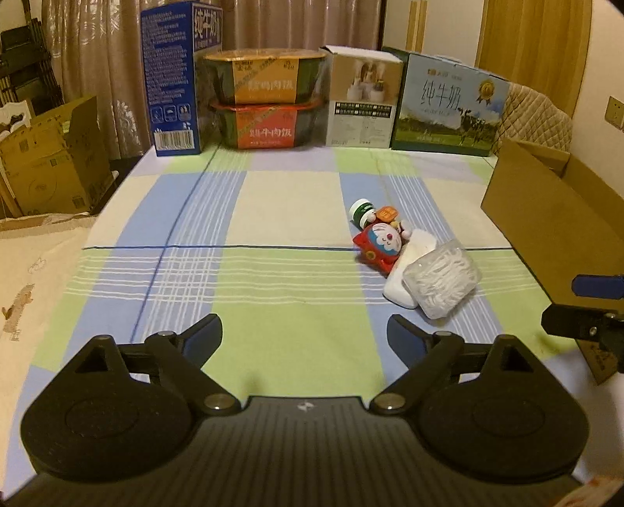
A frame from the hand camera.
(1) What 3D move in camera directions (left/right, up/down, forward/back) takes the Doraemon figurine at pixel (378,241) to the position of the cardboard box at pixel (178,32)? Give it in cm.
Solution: left by 26.1; up by 31.6; forward by 3.7
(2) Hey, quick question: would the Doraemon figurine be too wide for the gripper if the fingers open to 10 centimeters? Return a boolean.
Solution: false
